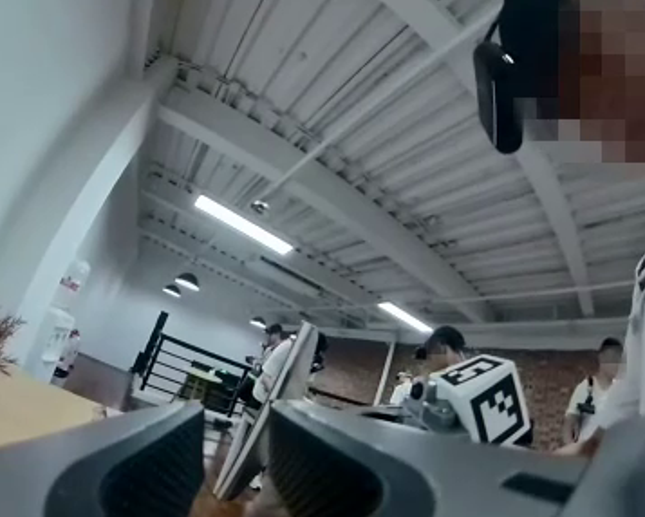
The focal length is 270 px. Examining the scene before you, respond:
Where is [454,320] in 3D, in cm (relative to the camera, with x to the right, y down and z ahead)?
(219.2, 98.7, 448.3)

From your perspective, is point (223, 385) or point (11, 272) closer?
point (11, 272)

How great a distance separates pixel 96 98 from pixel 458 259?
394.3cm

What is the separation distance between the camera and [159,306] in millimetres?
3856

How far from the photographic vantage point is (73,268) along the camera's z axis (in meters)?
1.567

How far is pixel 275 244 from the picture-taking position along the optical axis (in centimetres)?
299.6

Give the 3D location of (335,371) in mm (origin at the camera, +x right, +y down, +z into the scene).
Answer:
(308, 2152, 5122)

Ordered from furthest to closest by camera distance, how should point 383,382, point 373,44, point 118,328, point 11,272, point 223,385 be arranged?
1. point 383,382
2. point 118,328
3. point 223,385
4. point 373,44
5. point 11,272

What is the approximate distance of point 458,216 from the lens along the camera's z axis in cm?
277.5

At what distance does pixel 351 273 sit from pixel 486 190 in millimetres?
2685

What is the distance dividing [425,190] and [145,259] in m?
4.099

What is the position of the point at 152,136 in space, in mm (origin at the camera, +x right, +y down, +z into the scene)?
(-1842, -1441, 2552)

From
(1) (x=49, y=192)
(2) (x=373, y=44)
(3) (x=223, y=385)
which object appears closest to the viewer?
(1) (x=49, y=192)

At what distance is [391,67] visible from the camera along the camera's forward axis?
5.309ft

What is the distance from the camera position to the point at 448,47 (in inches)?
42.04

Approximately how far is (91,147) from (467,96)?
7.884 feet

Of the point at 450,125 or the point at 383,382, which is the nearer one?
the point at 450,125

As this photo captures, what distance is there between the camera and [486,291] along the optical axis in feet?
13.196

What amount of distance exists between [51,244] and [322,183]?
7.046 feet

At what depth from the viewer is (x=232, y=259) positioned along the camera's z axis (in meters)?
4.485

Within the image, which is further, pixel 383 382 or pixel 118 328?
pixel 383 382

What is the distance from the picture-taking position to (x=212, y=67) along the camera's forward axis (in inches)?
69.03

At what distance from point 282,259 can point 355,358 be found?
2.494m
